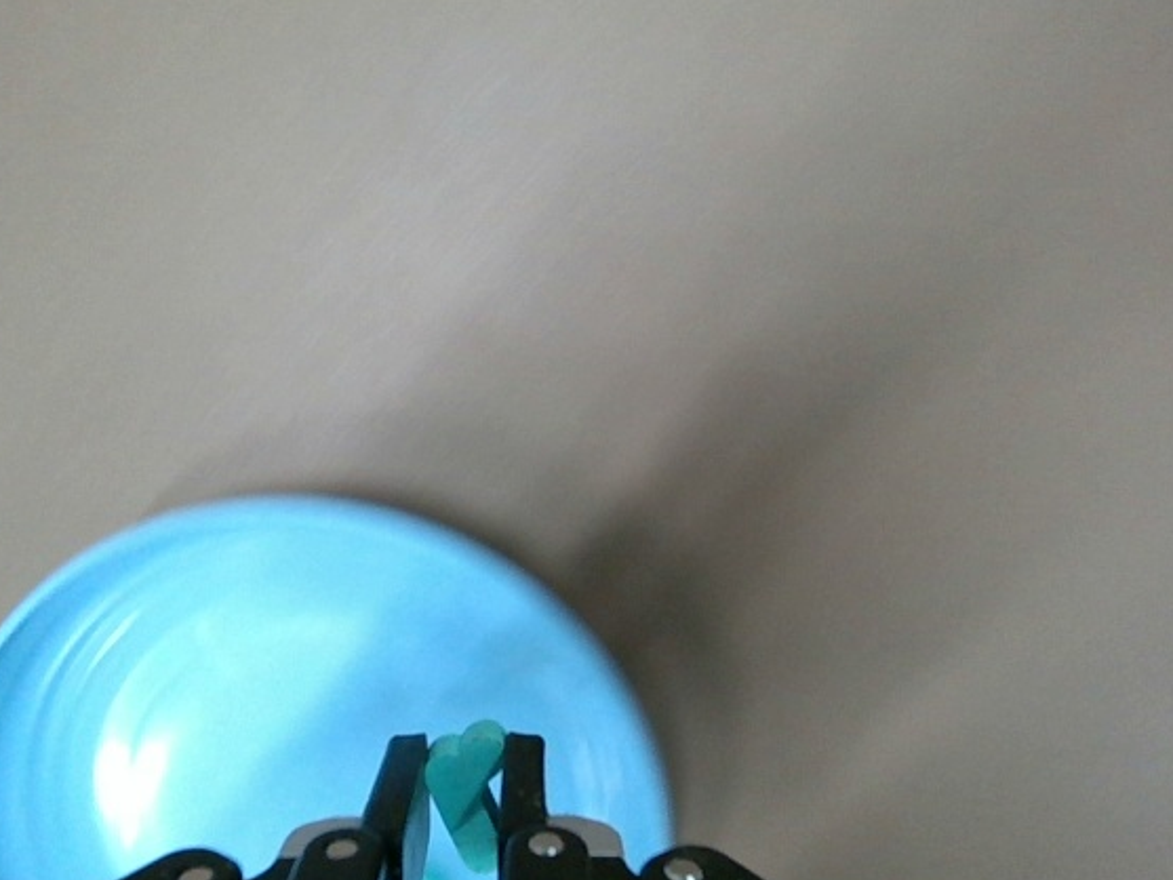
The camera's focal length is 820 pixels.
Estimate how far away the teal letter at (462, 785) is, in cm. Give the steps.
Real size ~ 2.2 cm
Edges: (457, 851), (467, 730)
Apparent size = sqrt((467 - 457)**2 + (851 - 730)**2) = 121 px
Depth = focal length * real size / apparent size = 820 * 2.2 / 121 = 14.9 cm
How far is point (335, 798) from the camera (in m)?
0.231
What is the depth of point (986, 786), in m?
0.234
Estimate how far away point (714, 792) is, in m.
0.236
